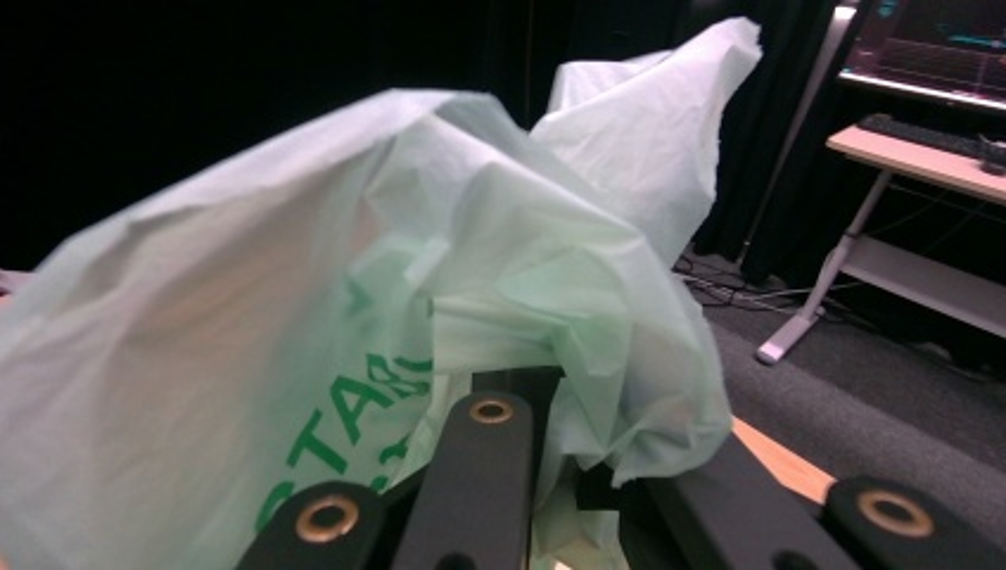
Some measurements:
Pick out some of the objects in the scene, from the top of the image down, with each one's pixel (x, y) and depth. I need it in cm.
- computer monitor: [952, 53], 147.9 cm
- black curtain: [105, 108], 109.8 cm
- black keyboard: [883, 124], 155.4 cm
- black curtain: [755, 131], 196.7 cm
- desk with metal legs: [981, 302], 162.7 cm

